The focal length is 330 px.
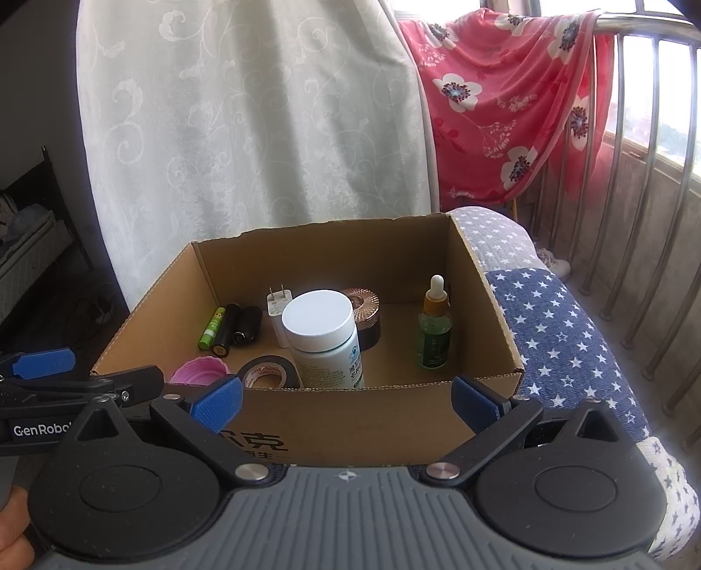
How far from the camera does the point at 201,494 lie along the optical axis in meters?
0.046

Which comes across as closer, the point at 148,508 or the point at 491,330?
the point at 148,508

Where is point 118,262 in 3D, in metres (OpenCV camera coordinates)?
(-0.327, -0.051, 0.379)

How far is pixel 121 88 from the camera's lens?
0.333m

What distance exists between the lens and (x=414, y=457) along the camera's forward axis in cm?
19.1

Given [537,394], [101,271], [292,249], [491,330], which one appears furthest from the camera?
[101,271]

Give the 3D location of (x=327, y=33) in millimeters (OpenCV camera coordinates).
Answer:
(-66, -818, 766)

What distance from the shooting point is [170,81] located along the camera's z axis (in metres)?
0.414

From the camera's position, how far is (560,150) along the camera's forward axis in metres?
1.001

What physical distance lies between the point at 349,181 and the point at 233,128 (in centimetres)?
44.1

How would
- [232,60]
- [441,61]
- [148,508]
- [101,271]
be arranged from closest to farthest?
[148,508]
[232,60]
[441,61]
[101,271]

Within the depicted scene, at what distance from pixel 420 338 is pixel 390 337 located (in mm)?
63

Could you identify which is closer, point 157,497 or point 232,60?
point 157,497

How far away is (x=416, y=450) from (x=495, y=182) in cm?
127.4

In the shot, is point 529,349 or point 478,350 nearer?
point 478,350

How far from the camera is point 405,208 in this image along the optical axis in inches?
45.51

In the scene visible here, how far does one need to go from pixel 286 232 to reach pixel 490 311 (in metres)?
0.227

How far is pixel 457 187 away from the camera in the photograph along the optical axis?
51.45 inches

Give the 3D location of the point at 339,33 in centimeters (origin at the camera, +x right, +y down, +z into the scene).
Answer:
(-2.9, -82.6, 77.5)

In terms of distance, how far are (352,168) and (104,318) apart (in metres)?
1.298

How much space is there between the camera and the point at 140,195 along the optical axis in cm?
43.4

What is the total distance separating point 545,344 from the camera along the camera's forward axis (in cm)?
29.4

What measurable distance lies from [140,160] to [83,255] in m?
1.894
